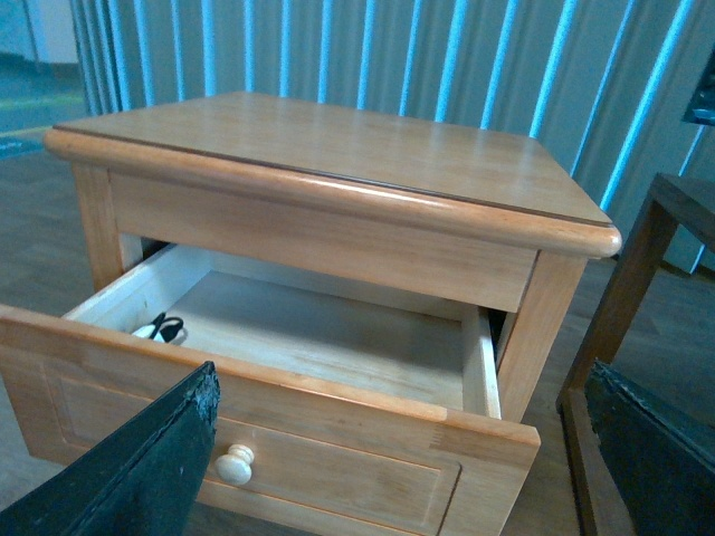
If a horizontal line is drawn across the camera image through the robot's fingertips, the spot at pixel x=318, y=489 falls below it.
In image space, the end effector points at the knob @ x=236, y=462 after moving down.
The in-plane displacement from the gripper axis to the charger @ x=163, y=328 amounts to 7.9 inches to the left and 7.7 inches down.
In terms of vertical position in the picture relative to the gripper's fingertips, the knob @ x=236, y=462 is further down.
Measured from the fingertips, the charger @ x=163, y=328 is 15.4 inches away.
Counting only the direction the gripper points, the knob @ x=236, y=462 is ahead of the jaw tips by 4.5 inches.
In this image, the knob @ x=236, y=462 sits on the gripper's left.
